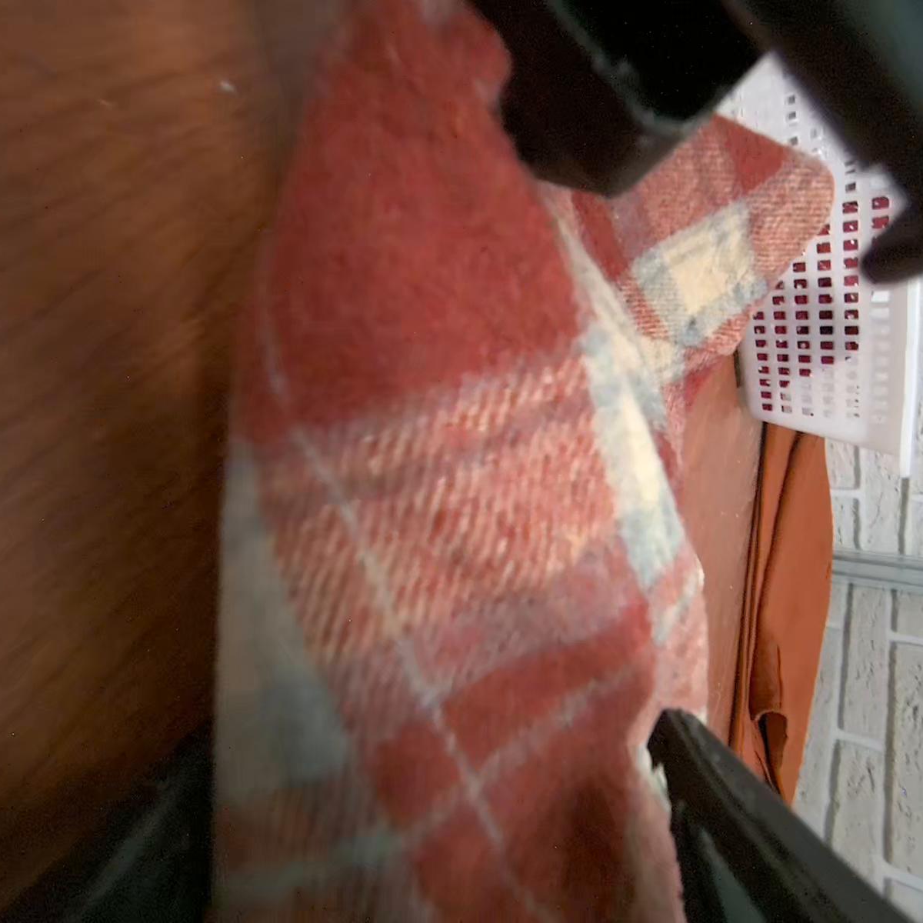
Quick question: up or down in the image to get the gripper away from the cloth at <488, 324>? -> down
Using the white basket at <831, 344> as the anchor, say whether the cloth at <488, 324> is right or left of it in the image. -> left
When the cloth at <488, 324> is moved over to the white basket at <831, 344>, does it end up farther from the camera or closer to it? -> farther
